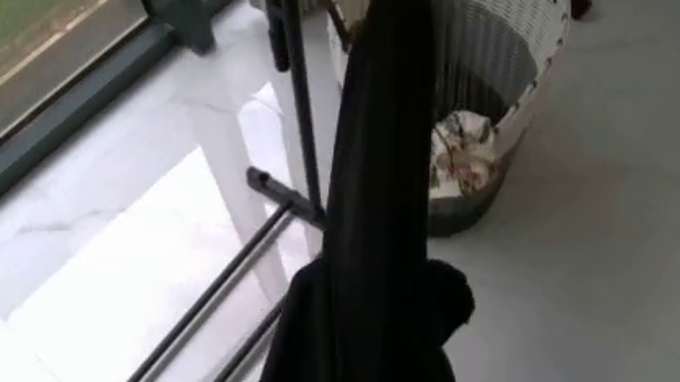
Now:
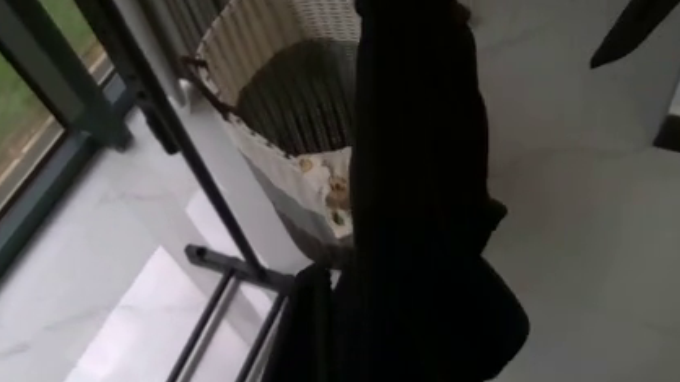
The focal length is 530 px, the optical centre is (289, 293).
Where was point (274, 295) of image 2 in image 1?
[322, 240]
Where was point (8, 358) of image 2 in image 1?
[48, 233]
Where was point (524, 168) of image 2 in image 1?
[601, 178]
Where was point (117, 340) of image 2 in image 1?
[160, 243]
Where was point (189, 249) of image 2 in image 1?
[251, 172]
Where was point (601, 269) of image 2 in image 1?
[649, 295]
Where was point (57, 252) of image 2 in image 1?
[116, 141]
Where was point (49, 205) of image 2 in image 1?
[116, 91]
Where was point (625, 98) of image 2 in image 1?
out of view
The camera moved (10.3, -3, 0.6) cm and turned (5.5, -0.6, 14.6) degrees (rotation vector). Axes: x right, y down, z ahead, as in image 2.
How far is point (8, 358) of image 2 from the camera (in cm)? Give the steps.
Same point in image 1: (48, 233)
Lens distortion: small
Without the rotation = (48, 233) rotated by (-5.5, 0.6, -14.6) degrees = (54, 345)
Parallax in x = 54 - 8 = 46 px
Pixels from centre = 54 - 289 = -235 px
Depth = (focal length * move right - pixels from centre * move ahead) / parallax = (530 * 10.3 - (-235) * 0.6) / 46 = (5459 - (-141)) / 46 = 5600 / 46 = 121.7 cm
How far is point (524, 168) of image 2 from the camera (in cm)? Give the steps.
Same point in image 1: (601, 178)
Lens distortion: small
Without the rotation = (601, 178) rotated by (-5.5, 0.6, -14.6) degrees = (569, 155)
Parallax in x = 569 - 524 = 45 px
Pixels from centre = 569 - 289 = 280 px
Depth = (focal length * move right - pixels from centre * move ahead) / parallax = (530 * 10.3 - 280 * 0.6) / 45 = (5459 - 168) / 45 = 5291 / 45 = 117.6 cm
